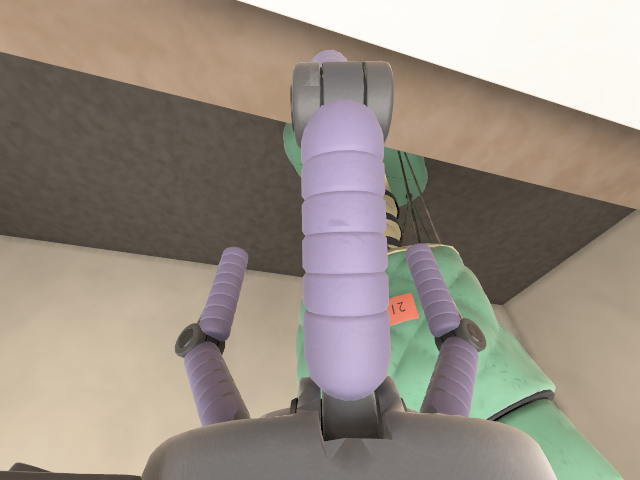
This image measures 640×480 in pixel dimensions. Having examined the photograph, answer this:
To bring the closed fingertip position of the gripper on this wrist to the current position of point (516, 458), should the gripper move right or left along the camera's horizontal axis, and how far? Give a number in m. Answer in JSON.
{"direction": "right", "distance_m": 0.024}

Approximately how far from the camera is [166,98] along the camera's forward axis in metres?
1.00

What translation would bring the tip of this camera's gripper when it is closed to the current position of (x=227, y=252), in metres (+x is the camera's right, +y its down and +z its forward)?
(-0.052, 0.021, 0.012)

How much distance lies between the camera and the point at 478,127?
1.267ft

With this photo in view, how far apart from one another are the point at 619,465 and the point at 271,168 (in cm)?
220.8

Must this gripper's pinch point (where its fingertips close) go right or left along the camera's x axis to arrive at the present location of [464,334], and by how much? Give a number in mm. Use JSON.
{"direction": "right", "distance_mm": 55}

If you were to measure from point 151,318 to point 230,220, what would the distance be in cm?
63.7

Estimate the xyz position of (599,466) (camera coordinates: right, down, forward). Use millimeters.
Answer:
(311, 252, 301)

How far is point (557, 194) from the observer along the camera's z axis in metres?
1.34

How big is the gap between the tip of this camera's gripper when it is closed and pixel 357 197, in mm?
92

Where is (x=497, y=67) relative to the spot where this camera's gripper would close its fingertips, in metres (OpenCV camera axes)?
(0.187, -0.171, 0.160)

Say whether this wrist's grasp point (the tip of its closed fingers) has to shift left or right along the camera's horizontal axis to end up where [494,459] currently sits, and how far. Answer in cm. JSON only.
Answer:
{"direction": "right", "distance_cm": 2.0}

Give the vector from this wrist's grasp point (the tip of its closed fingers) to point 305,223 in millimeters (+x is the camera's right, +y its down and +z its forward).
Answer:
(-6, 12, -88)

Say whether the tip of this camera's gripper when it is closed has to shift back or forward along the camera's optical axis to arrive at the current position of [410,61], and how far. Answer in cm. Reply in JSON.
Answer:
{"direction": "forward", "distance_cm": 19.7}

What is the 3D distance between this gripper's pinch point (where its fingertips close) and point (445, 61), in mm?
266

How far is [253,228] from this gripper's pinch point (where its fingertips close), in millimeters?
1398

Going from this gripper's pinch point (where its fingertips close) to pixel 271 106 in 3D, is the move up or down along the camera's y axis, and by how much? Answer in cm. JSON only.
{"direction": "up", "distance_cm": 16.4}

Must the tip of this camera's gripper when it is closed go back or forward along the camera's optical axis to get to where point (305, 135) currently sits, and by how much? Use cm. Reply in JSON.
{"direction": "back", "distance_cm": 8.7}

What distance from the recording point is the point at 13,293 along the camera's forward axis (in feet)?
4.27

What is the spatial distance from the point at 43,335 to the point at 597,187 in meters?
1.95
